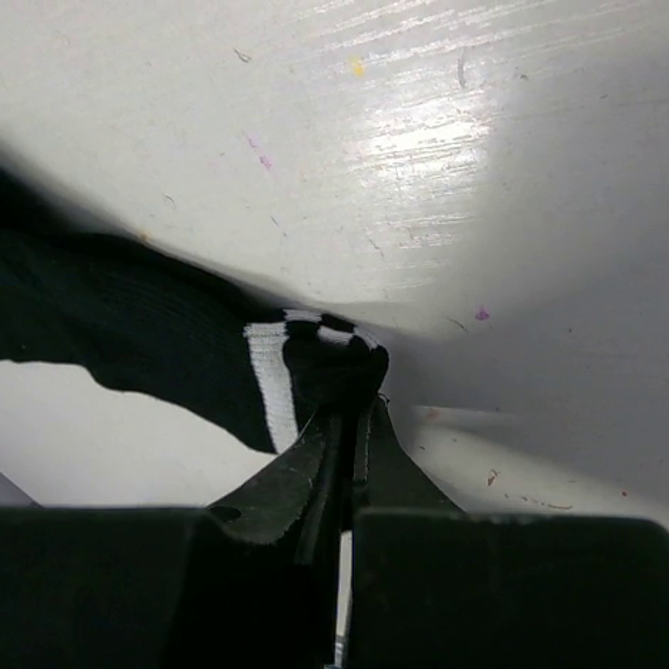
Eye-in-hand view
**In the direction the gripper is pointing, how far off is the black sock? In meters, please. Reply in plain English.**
I'd say 0.042 meters.

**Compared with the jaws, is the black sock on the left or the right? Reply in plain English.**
Hmm, left.

